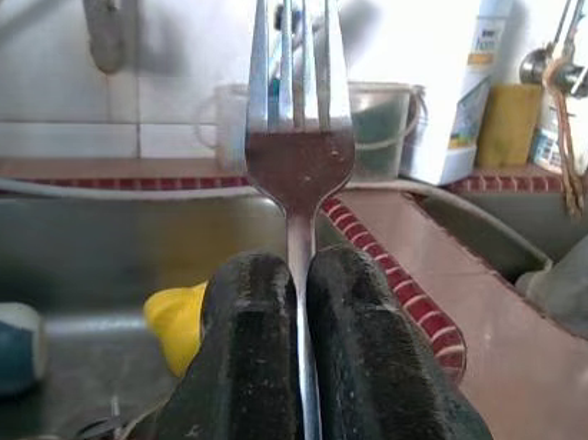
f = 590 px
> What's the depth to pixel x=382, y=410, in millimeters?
Close to 61 millimeters.
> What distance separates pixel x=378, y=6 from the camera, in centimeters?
Roughly 60.6 centimeters.
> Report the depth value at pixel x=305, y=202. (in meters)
0.124 meters, roughly.
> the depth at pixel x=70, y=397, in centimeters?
Its depth is about 47.8 centimeters.
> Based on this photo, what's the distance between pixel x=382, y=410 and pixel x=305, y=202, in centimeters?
That's roughly 6.8 centimeters.
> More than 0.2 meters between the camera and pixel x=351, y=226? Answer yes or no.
yes
